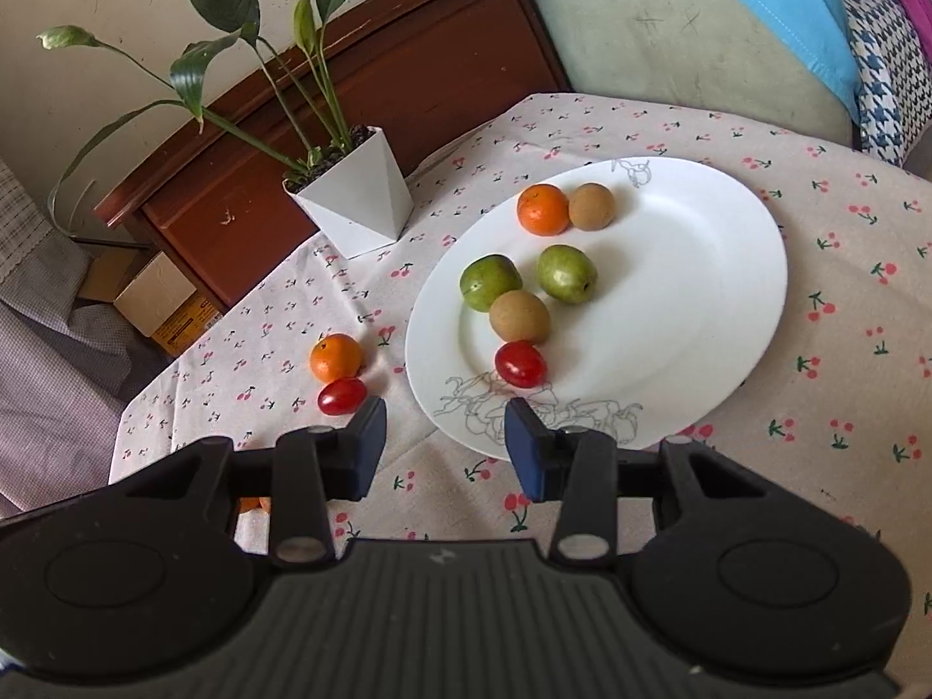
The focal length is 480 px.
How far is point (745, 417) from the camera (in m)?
0.156
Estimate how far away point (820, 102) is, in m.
0.241
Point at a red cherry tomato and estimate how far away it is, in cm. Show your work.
Pixel: (520, 363)
Edge pixels: (509, 343), (531, 387)
Size in pixels = sqrt((531 - 509)^2 + (387 - 343)^2) = 49 px
True size ≈ 2.3 cm
Distance = focal length * true size / size in pixels = 480 * 2.3 / 49 = 22.5 cm
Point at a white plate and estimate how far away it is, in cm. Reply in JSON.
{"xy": [682, 314], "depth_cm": 19.8}
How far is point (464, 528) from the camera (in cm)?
18.4
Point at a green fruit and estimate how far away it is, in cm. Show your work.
Pixel: (488, 276)
Edge pixels: (463, 298), (512, 264)
Size in pixels = sqrt((512 - 463)^2 + (298 - 264)^2) = 60 px
True size ≈ 3.2 cm
Distance = focal length * true size / size in pixels = 480 * 3.2 / 60 = 25.6 cm
